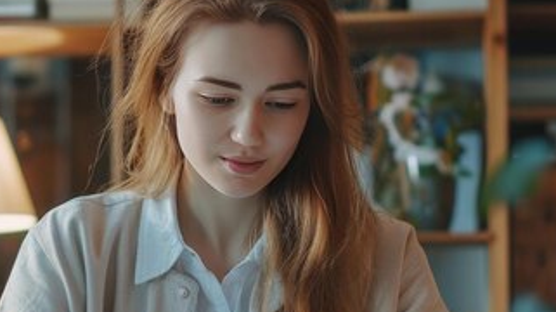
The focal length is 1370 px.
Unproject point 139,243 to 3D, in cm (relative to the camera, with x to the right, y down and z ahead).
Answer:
(-17, 10, 163)

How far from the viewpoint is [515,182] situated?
1.47 ft

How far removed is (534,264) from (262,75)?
1.72 m

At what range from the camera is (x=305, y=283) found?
5.31ft

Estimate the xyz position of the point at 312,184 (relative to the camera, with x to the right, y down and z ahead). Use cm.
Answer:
(4, 4, 169)

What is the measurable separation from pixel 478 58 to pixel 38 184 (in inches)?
45.7

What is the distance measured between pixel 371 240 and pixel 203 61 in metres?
0.30

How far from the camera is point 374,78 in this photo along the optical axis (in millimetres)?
3211

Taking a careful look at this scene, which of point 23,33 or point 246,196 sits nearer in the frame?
point 246,196

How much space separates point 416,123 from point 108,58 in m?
0.73

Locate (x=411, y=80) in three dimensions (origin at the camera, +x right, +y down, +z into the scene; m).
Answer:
(0.31, -0.17, 3.18)

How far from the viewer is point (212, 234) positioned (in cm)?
168

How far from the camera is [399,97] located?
317 centimetres

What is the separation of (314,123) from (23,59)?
195 cm

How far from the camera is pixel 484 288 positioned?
3445mm

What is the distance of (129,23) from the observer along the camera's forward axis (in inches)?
72.8

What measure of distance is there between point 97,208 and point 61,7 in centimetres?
162

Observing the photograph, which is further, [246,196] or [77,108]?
[77,108]

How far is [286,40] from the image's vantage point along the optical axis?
1.59 metres

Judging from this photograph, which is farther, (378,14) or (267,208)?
(378,14)

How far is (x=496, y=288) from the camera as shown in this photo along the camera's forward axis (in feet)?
10.1
